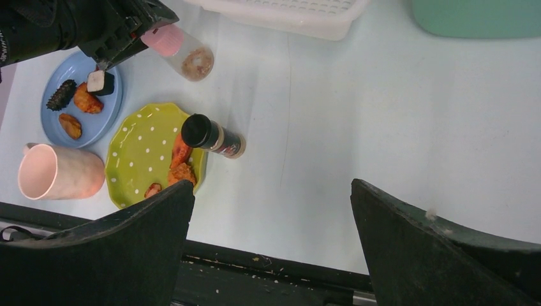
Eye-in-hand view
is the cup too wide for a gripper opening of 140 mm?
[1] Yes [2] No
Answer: 2
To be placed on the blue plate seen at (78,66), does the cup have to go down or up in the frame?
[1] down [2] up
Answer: 2
